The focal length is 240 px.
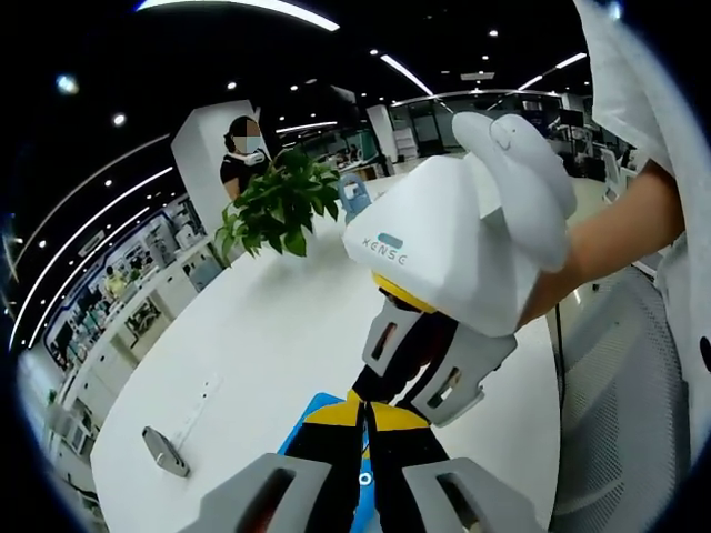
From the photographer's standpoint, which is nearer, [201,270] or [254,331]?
[254,331]

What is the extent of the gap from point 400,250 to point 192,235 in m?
3.555

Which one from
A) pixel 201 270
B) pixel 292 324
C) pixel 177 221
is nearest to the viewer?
pixel 292 324

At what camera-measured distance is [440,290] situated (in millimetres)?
61

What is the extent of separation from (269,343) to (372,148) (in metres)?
1.694

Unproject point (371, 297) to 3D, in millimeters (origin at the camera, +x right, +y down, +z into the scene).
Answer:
(10, 24, 465)

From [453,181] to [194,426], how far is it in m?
0.526

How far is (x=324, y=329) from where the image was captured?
16.91 inches

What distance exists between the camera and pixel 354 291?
0.498m

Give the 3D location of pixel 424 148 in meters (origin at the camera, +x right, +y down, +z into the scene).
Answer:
(1.314, -3.080, 4.483)

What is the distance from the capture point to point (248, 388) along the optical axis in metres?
0.355

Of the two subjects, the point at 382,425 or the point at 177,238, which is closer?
the point at 382,425

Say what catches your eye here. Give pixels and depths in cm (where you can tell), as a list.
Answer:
- small metal block (164,451)
- plant (274,211): 47.4 cm

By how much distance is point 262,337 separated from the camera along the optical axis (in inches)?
18.28

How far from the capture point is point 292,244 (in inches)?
21.82

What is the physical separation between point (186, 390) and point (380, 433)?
559 mm

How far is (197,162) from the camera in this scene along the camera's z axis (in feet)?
6.568

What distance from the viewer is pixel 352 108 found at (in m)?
1.470
